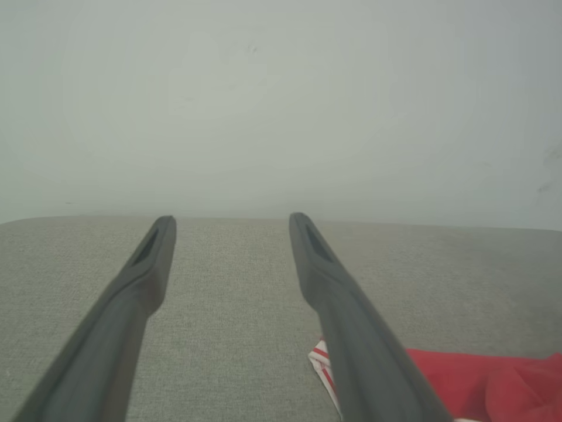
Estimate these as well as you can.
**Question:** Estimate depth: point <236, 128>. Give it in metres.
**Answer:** about 0.559 m

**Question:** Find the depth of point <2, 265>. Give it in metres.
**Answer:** about 0.306 m

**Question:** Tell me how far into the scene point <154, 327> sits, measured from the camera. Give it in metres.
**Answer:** about 0.259 m

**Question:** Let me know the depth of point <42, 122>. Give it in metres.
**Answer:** about 0.495 m

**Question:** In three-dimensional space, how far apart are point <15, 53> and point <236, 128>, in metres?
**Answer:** about 0.415 m

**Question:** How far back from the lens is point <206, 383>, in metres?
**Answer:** about 0.225 m

